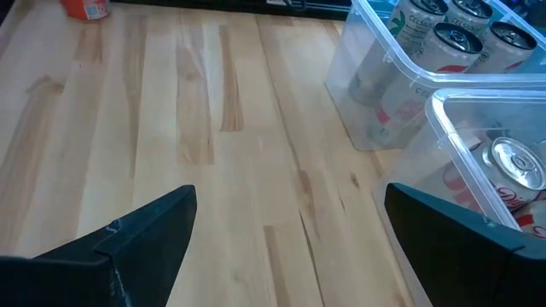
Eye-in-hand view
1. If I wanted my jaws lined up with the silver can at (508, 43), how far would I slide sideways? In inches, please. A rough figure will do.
right: 10 inches
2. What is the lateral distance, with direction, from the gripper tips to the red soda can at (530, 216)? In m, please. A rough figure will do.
right: 0.21 meters
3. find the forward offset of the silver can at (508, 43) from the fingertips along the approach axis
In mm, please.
236 millimeters
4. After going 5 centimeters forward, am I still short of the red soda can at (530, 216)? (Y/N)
Y
